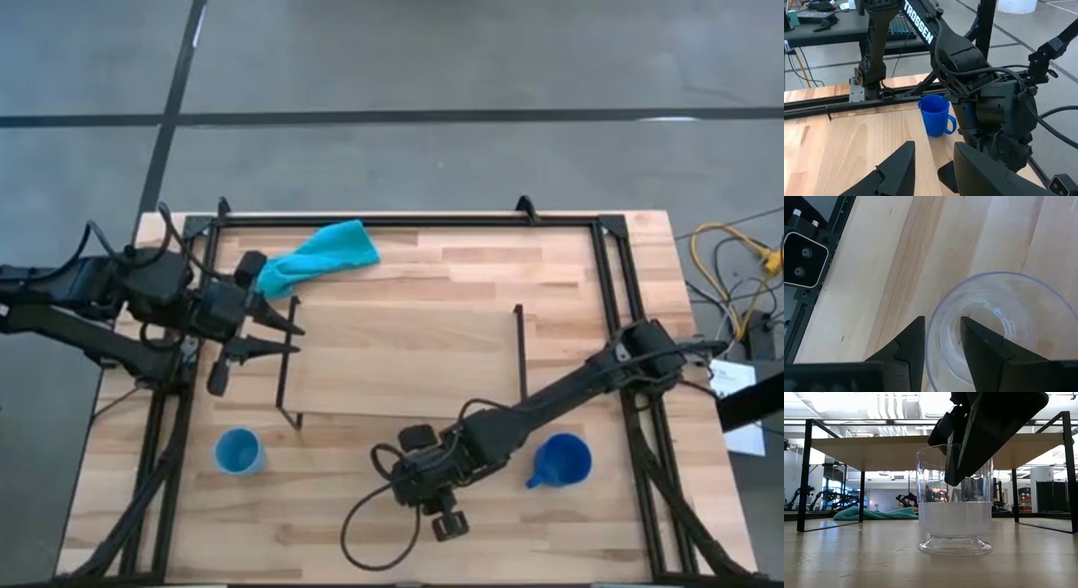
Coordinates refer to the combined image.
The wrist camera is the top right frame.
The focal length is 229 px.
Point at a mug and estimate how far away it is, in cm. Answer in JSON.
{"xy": [935, 114], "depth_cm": 60.1}
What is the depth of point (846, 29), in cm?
98.6
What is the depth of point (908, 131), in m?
0.463
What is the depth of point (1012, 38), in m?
3.069
